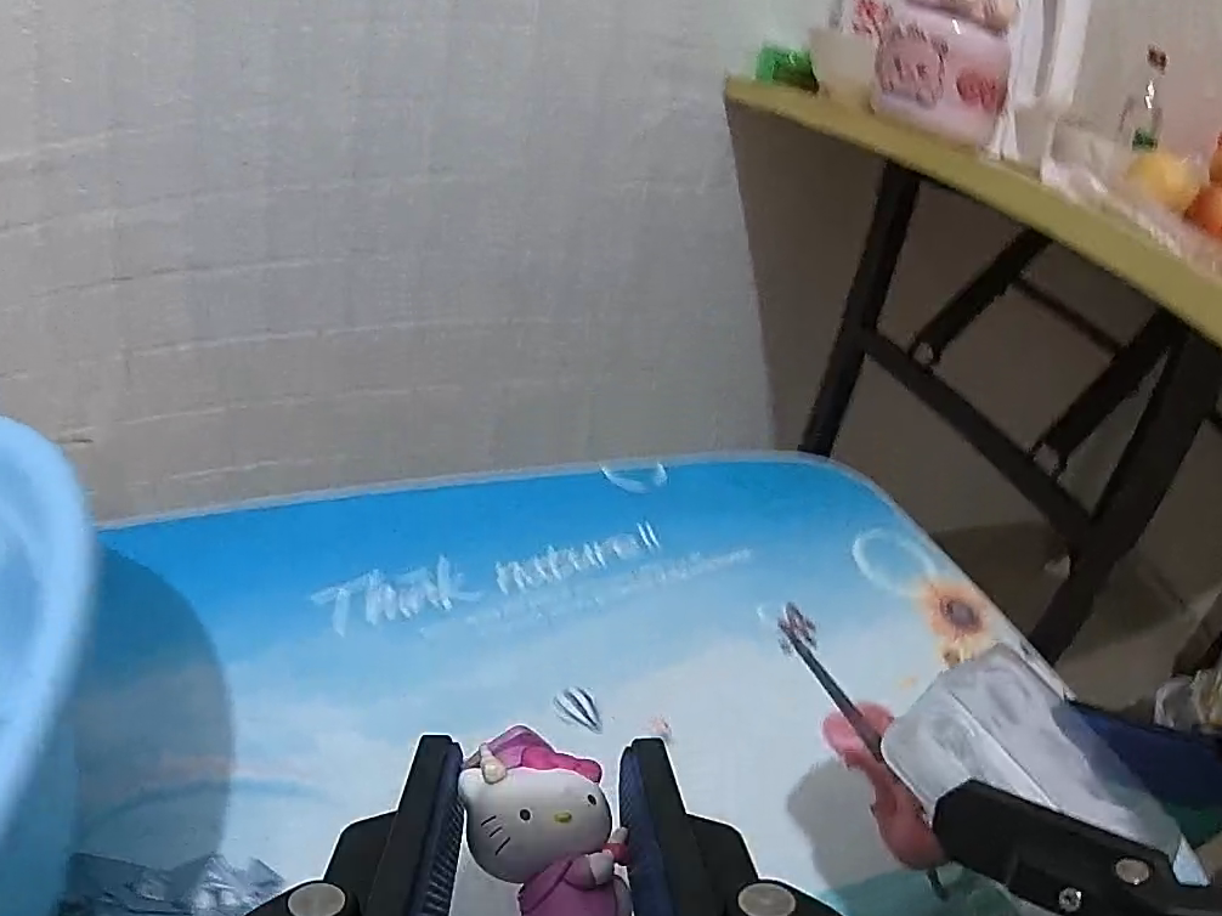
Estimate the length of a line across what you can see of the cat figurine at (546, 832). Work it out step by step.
True size ~ 2.2 cm
Opposite edges: (476, 860), (610, 808)
Size in the image = sqrt((610 - 476)**2 + (860 - 808)**2) = 144 px
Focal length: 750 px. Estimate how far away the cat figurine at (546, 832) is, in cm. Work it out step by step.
Distance = focal length * true size / size in the image = 750 * 2.2 / 144 = 11.5 cm
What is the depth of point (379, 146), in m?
0.595
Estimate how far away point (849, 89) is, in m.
0.512
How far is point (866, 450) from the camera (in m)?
1.033
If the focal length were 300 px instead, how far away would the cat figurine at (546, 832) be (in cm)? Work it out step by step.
Distance = focal length * true size / size in the image = 300 * 2.2 / 144 = 4.6 cm
